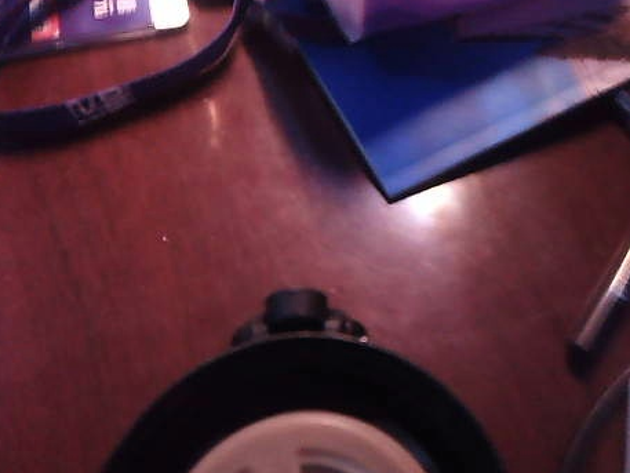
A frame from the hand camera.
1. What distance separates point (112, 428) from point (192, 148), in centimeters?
11.8 cm
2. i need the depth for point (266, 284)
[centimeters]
24.2 cm
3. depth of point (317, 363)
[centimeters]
9.3 cm
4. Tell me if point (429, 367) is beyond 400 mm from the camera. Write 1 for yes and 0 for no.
0
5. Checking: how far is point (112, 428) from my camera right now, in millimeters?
220 mm
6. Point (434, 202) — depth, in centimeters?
25.5 cm
